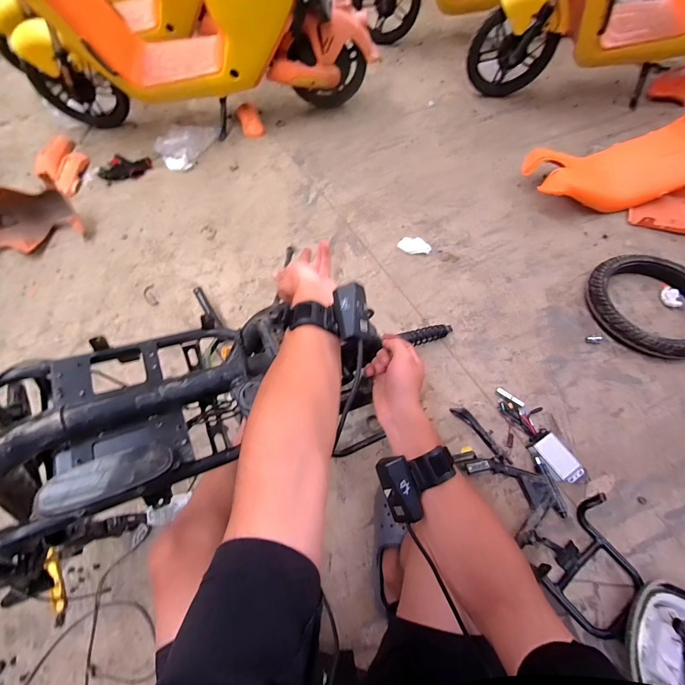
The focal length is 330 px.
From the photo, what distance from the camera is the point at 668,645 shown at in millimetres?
626

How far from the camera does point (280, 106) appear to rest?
1647 millimetres

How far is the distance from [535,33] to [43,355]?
2245mm

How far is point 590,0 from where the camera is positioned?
1248 mm

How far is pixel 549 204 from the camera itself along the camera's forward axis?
4.055 ft

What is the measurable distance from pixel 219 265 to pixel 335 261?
0.423 m

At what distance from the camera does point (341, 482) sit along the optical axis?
0.839m

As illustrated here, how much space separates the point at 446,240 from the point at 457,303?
0.288 m

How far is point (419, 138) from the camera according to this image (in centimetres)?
150.1

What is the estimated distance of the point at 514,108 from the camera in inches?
65.17

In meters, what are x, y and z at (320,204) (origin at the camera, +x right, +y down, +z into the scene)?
(-0.087, -0.554, 1.317)

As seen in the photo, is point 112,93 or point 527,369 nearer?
point 527,369

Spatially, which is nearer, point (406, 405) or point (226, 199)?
point (406, 405)

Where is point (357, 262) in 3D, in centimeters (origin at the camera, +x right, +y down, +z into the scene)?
(5.4, -28.4, 116.8)

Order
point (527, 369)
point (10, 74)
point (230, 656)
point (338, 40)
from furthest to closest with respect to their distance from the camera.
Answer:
point (10, 74) → point (338, 40) → point (527, 369) → point (230, 656)

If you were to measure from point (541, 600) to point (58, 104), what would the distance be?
94.38 inches

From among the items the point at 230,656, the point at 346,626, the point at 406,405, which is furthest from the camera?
the point at 346,626

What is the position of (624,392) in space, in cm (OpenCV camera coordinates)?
(78.5, 13.8, 91.7)

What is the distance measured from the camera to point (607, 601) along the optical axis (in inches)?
28.00

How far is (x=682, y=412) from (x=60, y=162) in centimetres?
248.2

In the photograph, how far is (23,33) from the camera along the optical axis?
4.284 ft

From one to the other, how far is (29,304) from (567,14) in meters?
2.319

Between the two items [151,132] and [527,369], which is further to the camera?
[151,132]
